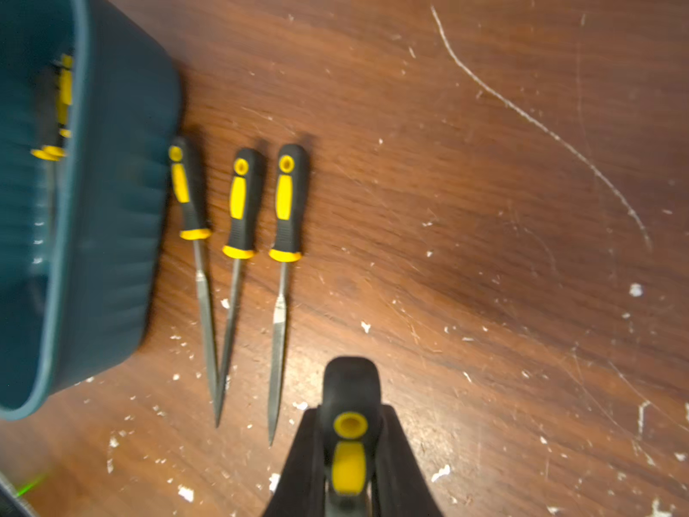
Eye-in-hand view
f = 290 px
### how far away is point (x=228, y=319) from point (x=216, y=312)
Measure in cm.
approx. 1.5cm

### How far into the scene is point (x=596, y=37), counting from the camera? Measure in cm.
approx. 13.3cm

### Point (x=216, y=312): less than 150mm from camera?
no

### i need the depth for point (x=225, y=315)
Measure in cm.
approx. 19.6cm

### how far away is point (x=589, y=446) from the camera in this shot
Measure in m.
approx. 0.137m

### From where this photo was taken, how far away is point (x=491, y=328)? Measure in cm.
approx. 14.8cm

